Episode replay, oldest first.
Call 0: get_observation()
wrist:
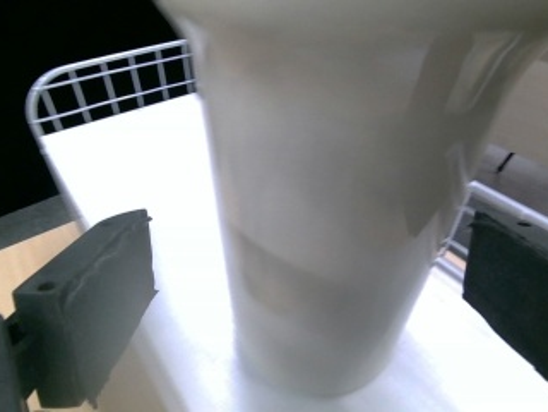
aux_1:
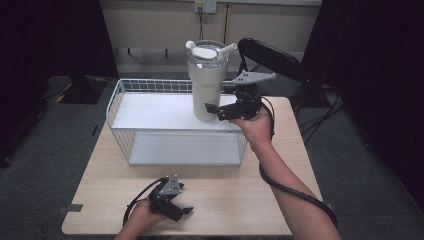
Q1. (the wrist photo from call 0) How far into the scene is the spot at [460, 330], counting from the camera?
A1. 17.6 centimeters

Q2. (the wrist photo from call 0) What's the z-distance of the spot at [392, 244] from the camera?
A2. 10.6 centimeters

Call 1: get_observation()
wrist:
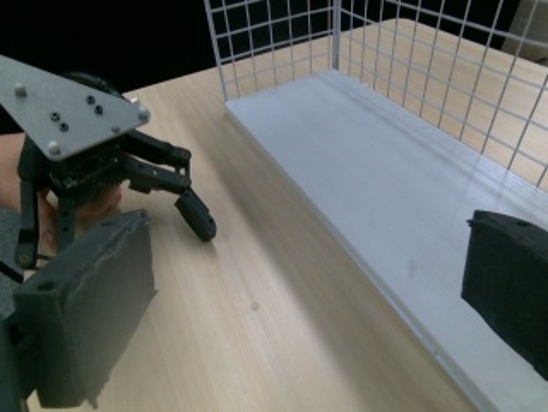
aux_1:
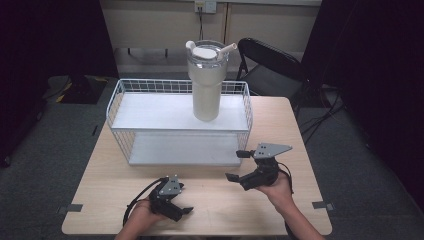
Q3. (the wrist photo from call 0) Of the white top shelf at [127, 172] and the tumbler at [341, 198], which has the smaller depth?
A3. the tumbler

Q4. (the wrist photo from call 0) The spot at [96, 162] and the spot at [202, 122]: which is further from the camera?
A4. the spot at [202, 122]

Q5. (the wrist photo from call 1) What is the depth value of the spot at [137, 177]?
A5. 26.8 centimeters

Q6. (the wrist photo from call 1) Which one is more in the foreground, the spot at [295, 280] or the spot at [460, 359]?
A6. the spot at [460, 359]

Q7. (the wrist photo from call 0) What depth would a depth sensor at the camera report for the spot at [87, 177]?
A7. 26.9 centimeters

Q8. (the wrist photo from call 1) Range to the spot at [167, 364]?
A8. 23.4 centimeters

